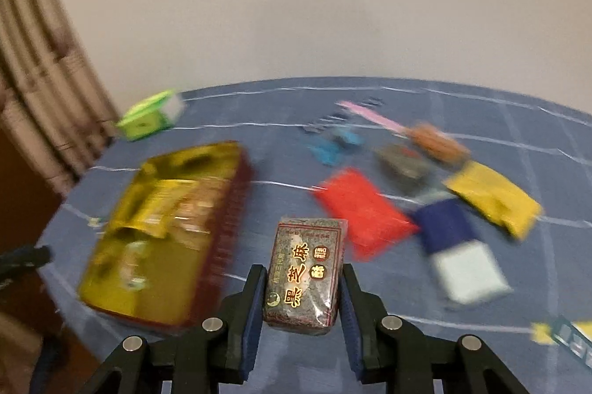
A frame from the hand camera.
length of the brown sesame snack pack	2 inches
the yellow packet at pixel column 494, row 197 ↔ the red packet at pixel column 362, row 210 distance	5 inches
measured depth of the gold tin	11 inches
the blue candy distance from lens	13 inches
